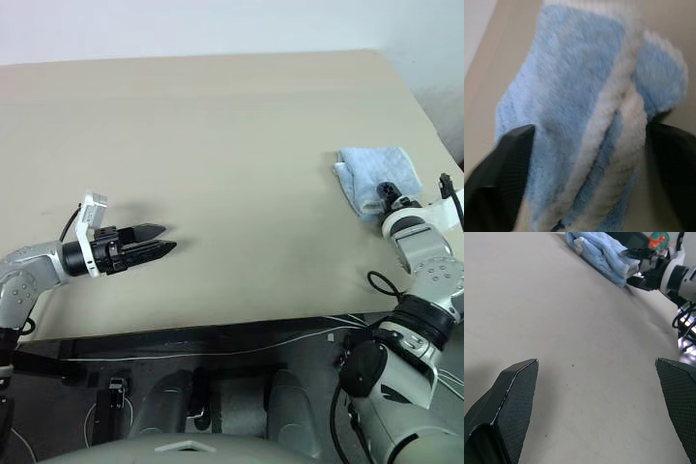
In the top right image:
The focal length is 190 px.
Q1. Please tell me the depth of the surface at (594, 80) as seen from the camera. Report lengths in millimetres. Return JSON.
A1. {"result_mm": 82}

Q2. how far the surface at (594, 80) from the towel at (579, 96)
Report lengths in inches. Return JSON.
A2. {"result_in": 0.4}

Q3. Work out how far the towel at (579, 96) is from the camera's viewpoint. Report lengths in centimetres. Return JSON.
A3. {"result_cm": 8.6}

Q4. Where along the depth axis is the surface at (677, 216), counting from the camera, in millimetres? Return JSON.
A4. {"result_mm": 73}

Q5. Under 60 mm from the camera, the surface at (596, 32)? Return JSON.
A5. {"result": false}

